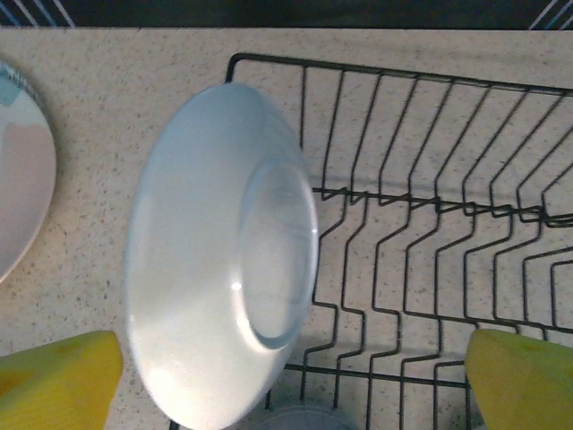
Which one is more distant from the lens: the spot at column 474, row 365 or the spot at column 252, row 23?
The spot at column 252, row 23.
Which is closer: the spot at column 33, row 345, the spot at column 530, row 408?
The spot at column 530, row 408.
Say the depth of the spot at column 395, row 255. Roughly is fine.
32 centimetres.
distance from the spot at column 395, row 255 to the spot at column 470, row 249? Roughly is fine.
7 centimetres.
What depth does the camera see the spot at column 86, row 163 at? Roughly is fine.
33 centimetres.
